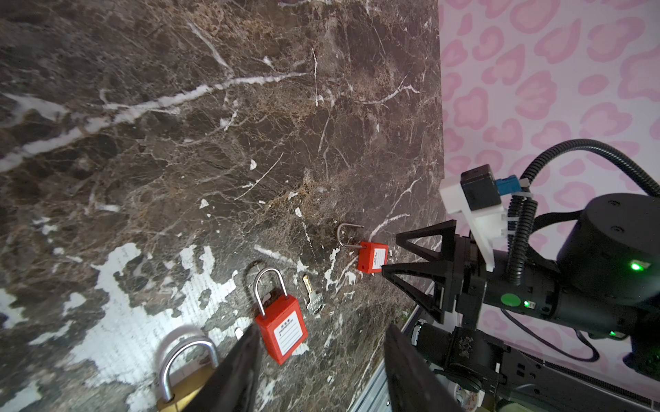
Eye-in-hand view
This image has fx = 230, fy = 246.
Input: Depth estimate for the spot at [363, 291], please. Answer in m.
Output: 0.346 meters
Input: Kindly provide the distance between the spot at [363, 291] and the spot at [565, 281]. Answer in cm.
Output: 21.7 centimeters
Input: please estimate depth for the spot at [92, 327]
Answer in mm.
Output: 139 millimeters
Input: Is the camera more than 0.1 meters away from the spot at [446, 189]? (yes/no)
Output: Yes
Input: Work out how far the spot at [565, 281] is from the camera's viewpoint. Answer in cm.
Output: 20.6 centimeters
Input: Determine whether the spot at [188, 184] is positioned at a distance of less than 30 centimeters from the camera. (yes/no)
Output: Yes
